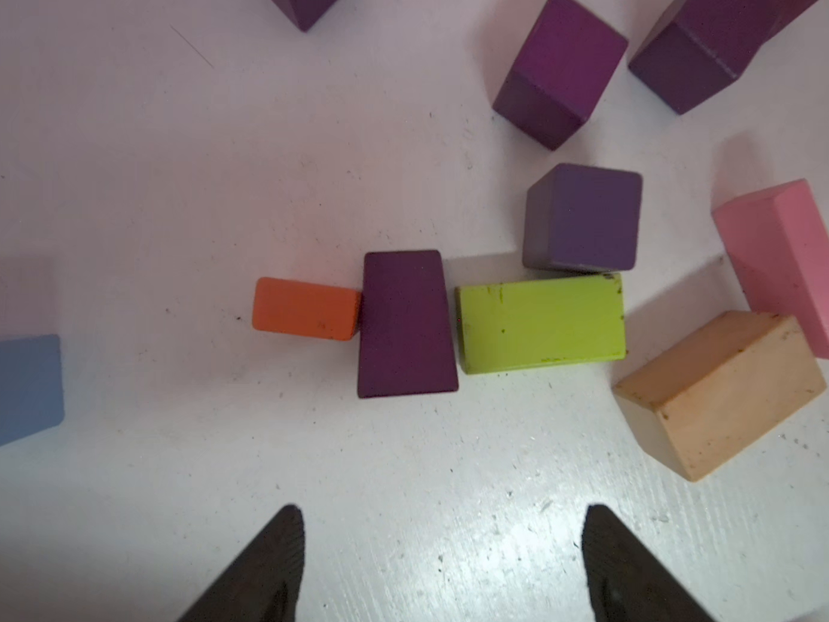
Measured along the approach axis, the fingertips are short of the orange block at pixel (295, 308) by 44 millimetres.
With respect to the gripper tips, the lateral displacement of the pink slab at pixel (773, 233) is 119 millimetres right.
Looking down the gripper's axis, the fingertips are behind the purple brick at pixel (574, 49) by 86 millimetres.
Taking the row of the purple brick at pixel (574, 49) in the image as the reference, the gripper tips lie below it.
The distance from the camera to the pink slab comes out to 144 millimetres.
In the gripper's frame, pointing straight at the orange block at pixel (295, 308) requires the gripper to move up.
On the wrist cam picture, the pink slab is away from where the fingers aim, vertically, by 44 millimetres up.
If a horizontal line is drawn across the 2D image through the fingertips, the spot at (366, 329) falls above it.
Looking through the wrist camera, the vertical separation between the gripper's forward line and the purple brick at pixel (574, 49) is 98 millimetres up.
